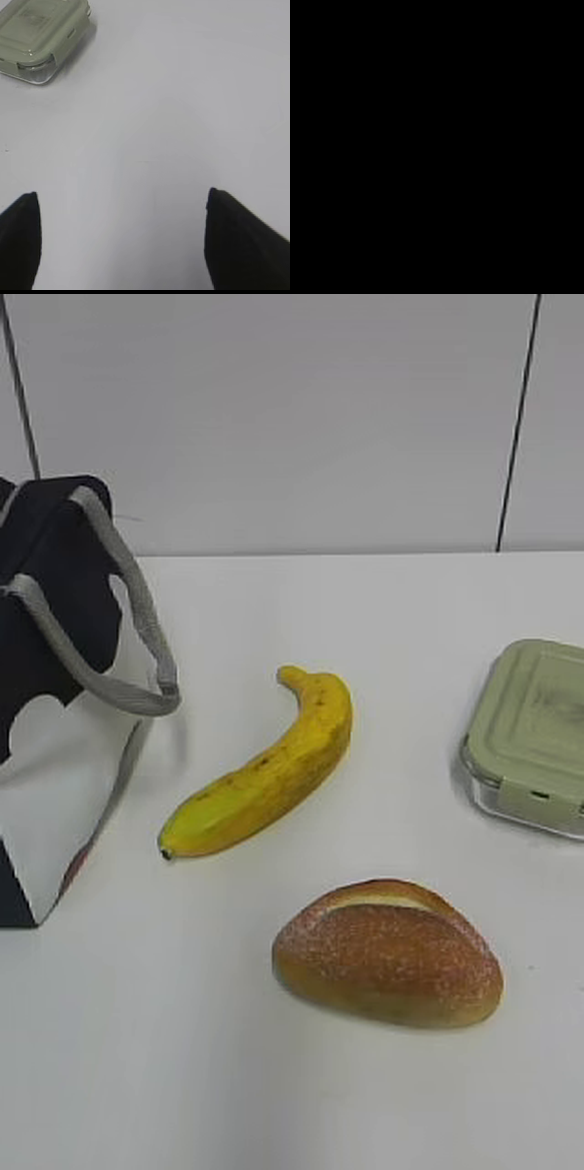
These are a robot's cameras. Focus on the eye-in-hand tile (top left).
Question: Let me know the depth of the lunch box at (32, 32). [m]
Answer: 0.426 meters

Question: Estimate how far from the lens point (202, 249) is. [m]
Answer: 0.340 meters

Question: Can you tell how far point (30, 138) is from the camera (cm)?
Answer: 41.0 centimeters

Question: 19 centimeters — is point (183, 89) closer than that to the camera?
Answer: nope

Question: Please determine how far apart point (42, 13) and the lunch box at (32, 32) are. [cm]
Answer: 3.9 centimeters

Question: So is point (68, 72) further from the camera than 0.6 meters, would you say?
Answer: nope

